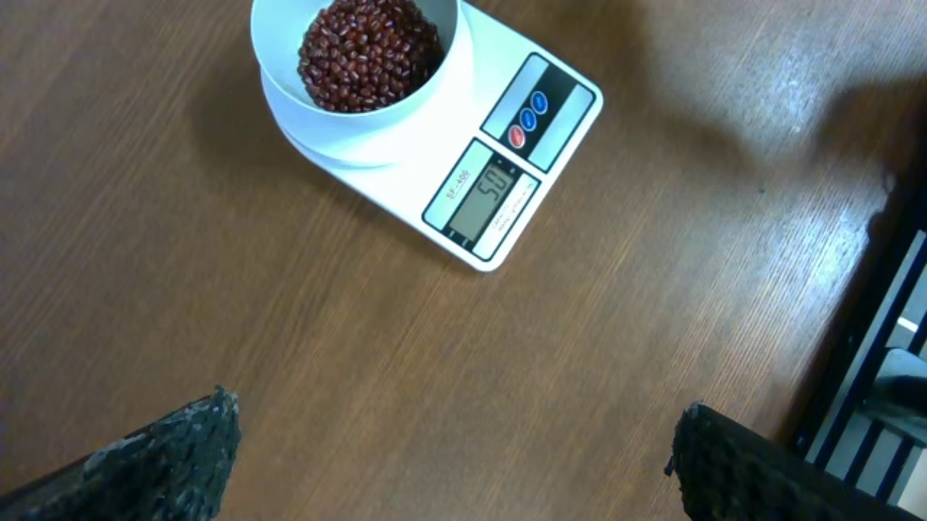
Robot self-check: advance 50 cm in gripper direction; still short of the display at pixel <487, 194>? no
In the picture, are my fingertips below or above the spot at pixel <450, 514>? The fingertips appear above the spot at pixel <450, 514> in the picture.
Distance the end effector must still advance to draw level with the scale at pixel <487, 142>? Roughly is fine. Still 10 in.
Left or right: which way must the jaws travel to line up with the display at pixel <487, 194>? Easy: right.
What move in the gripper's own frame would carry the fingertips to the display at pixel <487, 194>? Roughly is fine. Move 1 in right, 1 in down and 9 in forward.
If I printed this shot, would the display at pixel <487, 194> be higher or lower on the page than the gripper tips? The display at pixel <487, 194> is higher in the shot.
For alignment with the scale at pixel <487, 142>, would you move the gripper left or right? Right, I think.
